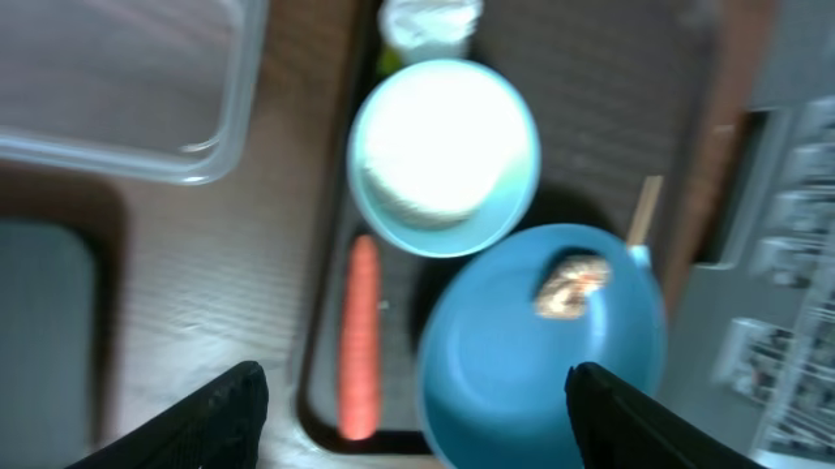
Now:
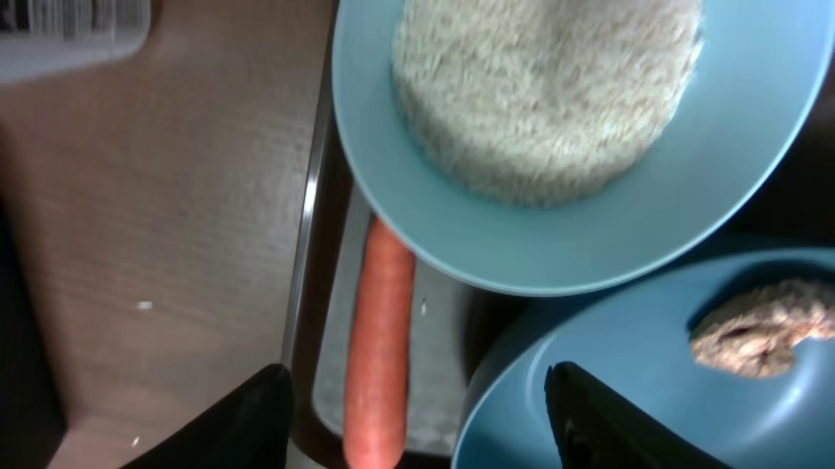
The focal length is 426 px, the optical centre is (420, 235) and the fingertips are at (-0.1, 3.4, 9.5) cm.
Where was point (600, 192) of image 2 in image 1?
[467, 218]
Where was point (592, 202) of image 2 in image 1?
[465, 223]
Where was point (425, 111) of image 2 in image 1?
[375, 185]
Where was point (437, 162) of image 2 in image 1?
[385, 207]
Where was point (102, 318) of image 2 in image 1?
[155, 343]
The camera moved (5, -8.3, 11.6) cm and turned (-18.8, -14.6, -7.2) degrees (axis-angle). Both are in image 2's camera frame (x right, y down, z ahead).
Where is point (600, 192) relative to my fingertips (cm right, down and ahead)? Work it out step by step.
Match in image 1: (467, 218)
Lens distortion: small
With the camera's turn undone = (467, 218) rotated by (18.8, 14.6, 7.2) degrees = (603, 79)
Shift in y = 79 - 192 = -113 px
Pixels from centre = 79 - 235 = -156 px
Depth = (focal length * move down - pixels from centre * move ahead) / shift = (426 * (-8.3) - (-156) * 11.6) / (-113) = (-3535.8 - (-1809.6)) / (-113) = -1726.2 / (-113) = 15.3 cm
Right of the camera = (x - centre x) * depth / focal length = (600 - 420) * 15.3 / 426 = 6.5 cm
Down from the camera = (y - centre y) * depth / focal length = (192 - 235) * 15.3 / 426 = -1.5 cm
From the fingertips = (right, down, depth) - fingertips = (6.5, -1.5, 15.3) - (-0.1, 3.4, 9.5) = (6.6, -4.9, 5.8) cm
Between the fingers? no
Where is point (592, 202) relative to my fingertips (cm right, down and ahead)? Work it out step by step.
Match in image 1: (465, 223)
Lens distortion: small
With the camera's turn undone = (465, 223) rotated by (18.8, 14.6, 7.2) degrees = (599, 85)
Shift in y = 85 - 202 = -117 px
Pixels from centre = 85 - 235 = -150 px
Depth = (focal length * move down - pixels from centre * move ahead) / shift = (426 * (-8.3) - (-150) * 11.6) / (-117) = (-3535.8 - (-1740)) / (-117) = -1795.8 / (-117) = 15.3 cm
Right of the camera = (x - centre x) * depth / focal length = (592 - 420) * 15.3 / 426 = 6.2 cm
Down from the camera = (y - centre y) * depth / focal length = (202 - 235) * 15.3 / 426 = -1.2 cm
From the fingertips = (right, down, depth) - fingertips = (6.2, -1.2, 15.3) - (-0.1, 3.4, 9.5) = (6.3, -4.6, 5.8) cm
Between the fingers? no
